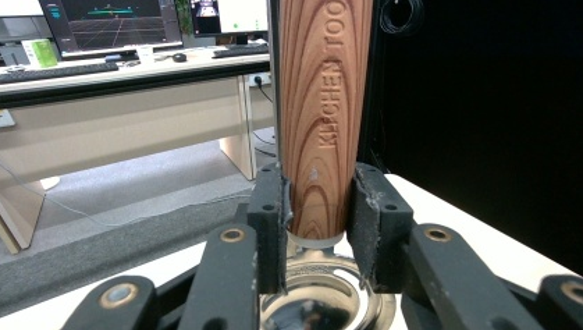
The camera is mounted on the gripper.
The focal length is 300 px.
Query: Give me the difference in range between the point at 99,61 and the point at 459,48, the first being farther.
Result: 27 inches.
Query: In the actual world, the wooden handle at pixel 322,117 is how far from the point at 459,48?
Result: 40 inches.
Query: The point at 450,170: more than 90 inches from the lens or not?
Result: No.
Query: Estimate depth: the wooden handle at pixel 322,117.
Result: 3 inches.
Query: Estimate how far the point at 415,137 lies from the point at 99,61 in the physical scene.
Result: 64 inches.
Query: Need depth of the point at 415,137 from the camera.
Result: 44 inches.
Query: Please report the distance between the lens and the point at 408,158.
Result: 46 inches.
